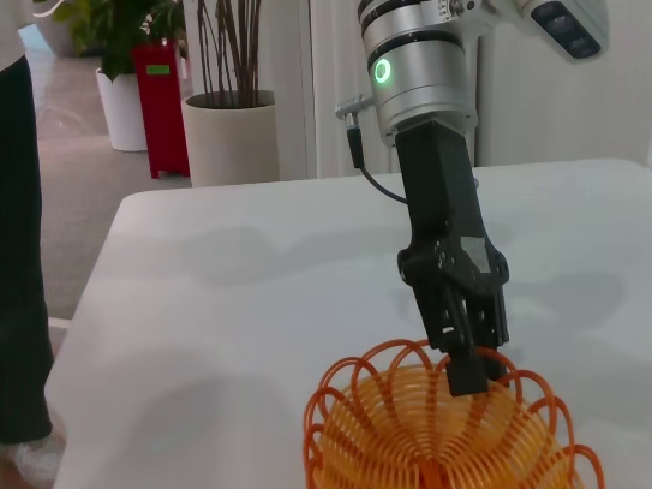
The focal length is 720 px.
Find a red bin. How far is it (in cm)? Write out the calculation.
Location: (162, 99)
Opposite edges: (154, 42), (166, 174)
Span in the image = √((166 - 154)² + (174 - 42)²) = 133 px
Actual span ≈ 55.4 cm
Depth = focal length × actual span / span in the image = 720 × 55.4 / 133 = 299.9 cm
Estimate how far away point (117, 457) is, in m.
0.384
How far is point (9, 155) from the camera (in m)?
1.159
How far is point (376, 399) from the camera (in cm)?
38.1
